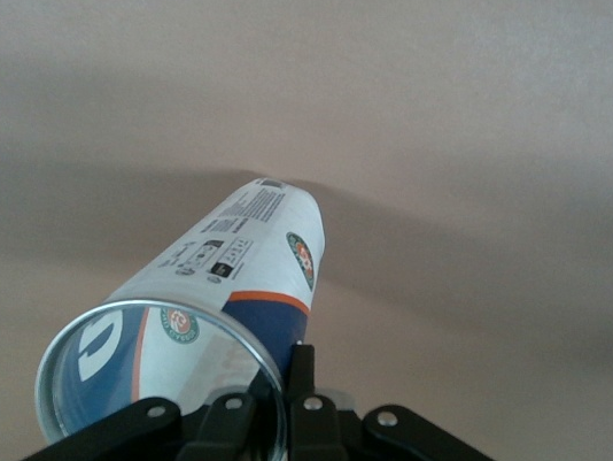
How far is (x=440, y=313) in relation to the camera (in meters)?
0.374

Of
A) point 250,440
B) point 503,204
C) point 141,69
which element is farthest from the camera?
point 503,204

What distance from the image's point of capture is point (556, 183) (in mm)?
334

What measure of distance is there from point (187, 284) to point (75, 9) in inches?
10.07

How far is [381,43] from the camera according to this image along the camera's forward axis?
0.304 metres

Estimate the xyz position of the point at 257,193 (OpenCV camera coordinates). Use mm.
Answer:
(-28, -21, 258)

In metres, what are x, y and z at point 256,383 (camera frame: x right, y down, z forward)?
(-0.015, 0.046, 0.135)

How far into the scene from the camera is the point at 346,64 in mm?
309

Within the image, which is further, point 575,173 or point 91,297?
point 91,297

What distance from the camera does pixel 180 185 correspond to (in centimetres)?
34.1

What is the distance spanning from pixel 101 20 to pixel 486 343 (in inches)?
15.37

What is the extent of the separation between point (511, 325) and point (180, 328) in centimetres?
29.2

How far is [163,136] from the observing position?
328 millimetres

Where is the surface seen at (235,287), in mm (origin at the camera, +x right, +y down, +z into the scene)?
(-24, 19, 152)

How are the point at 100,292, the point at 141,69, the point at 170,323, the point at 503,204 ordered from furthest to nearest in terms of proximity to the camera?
the point at 100,292 → the point at 503,204 → the point at 141,69 → the point at 170,323

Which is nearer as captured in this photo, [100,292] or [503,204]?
[503,204]

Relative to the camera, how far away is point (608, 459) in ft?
1.391

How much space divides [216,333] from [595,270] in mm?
318

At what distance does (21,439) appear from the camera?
428 millimetres

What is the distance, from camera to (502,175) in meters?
0.333

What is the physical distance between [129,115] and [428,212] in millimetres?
235

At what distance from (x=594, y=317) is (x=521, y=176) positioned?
147mm

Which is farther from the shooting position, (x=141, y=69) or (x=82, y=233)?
(x=82, y=233)
